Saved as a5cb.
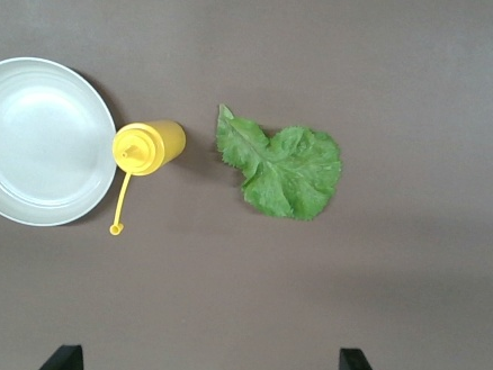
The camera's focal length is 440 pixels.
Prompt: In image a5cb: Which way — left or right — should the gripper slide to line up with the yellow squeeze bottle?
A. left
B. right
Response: A

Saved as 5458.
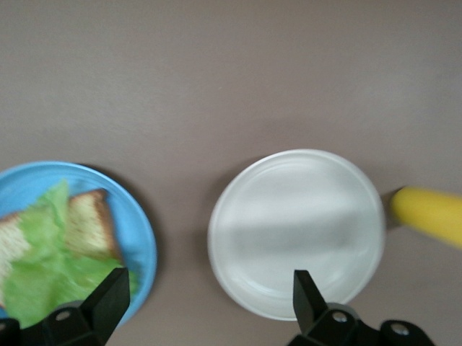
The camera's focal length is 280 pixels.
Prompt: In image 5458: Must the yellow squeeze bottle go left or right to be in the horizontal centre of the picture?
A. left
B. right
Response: A

